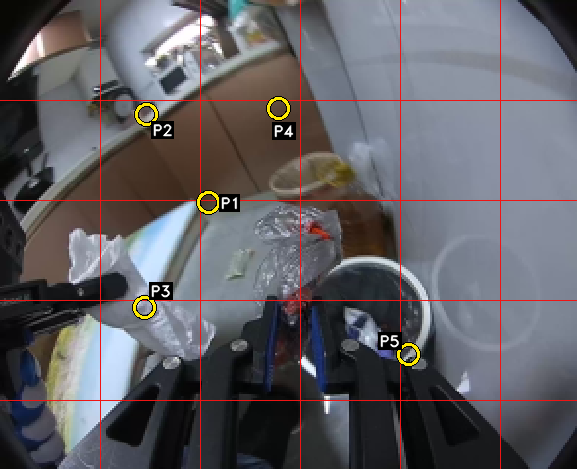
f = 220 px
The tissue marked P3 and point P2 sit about 66.3 in from each other.
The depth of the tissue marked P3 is 5.2 in.
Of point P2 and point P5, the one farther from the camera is point P2.
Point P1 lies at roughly 50.7 in from the camera.
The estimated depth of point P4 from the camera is 34.1 in.
